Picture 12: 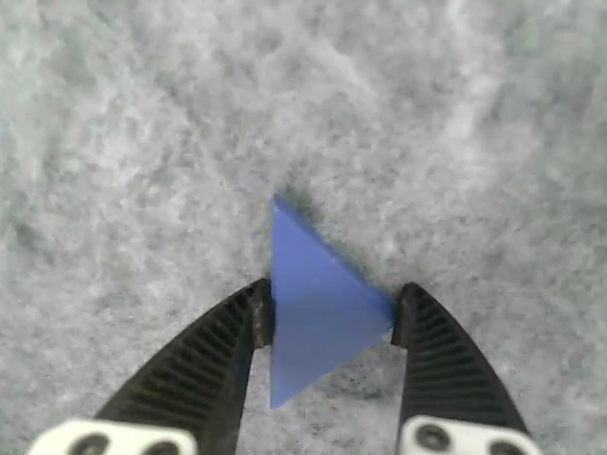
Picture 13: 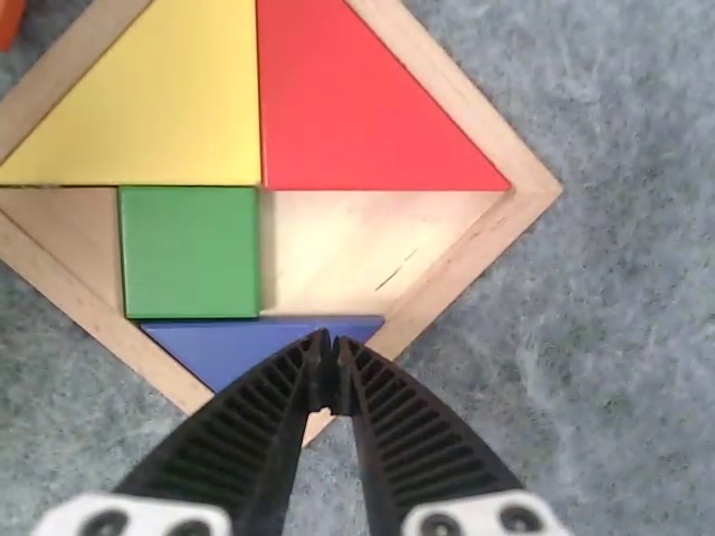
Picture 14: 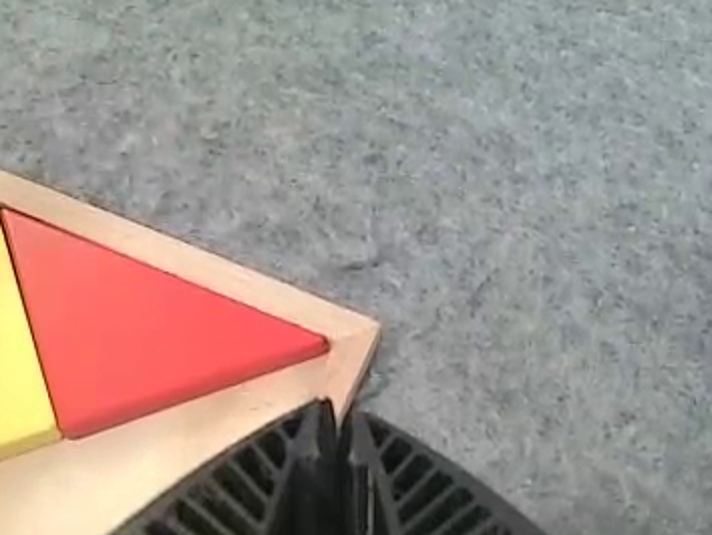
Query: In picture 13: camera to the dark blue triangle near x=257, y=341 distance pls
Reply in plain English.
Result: The depth of the dark blue triangle near x=257, y=341 is 144 millimetres.
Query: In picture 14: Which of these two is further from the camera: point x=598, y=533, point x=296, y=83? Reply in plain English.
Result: Between point x=296, y=83 and point x=598, y=533, the one that lies farther from the camera is point x=296, y=83.
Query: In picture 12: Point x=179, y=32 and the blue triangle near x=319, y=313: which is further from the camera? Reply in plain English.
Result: Between point x=179, y=32 and the blue triangle near x=319, y=313, the more distant from the lens is the blue triangle near x=319, y=313.
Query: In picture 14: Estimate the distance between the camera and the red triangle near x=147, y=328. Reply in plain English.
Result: Measured from the camera, the red triangle near x=147, y=328 is 237 millimetres away.
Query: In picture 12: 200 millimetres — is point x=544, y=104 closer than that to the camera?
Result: Yep
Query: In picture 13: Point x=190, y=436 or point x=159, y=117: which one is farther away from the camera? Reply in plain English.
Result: Of point x=190, y=436 and point x=159, y=117, the one sitting further away is point x=159, y=117.
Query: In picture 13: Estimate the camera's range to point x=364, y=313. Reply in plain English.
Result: The distance from the camera to point x=364, y=313 is 151 millimetres.
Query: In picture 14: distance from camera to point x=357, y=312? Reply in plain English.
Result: The range from the camera to point x=357, y=312 is 254 millimetres.
